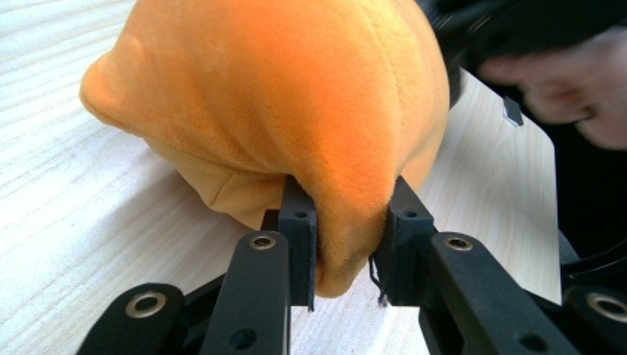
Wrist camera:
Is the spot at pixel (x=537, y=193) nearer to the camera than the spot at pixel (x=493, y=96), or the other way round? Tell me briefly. That's the spot at pixel (x=537, y=193).
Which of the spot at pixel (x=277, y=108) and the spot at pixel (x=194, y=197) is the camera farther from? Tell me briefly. It would be the spot at pixel (x=194, y=197).
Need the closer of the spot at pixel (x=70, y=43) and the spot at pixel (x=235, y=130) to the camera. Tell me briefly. It looks like the spot at pixel (x=235, y=130) is nearer.
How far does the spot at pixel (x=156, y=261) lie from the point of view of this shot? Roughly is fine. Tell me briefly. Its depth is about 13 cm.
